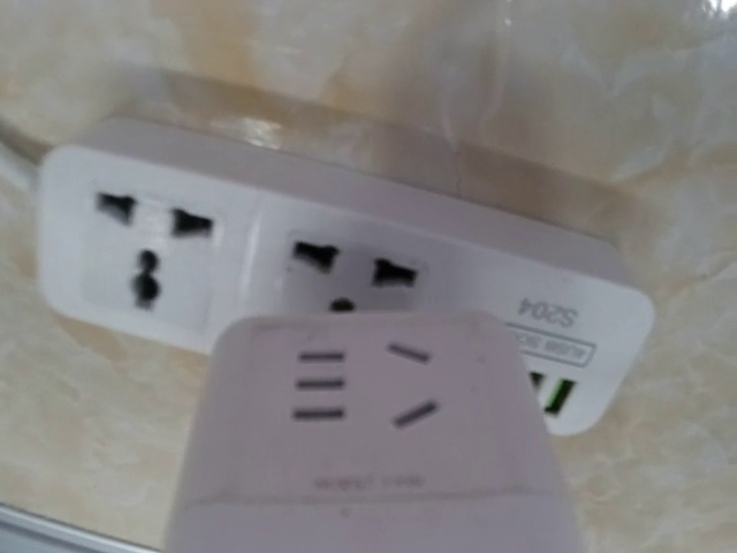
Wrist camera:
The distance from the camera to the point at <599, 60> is six inches.
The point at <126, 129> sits six inches from the camera.
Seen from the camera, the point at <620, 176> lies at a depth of six inches.
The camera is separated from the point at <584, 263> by six inches.
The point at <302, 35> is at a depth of six inches.
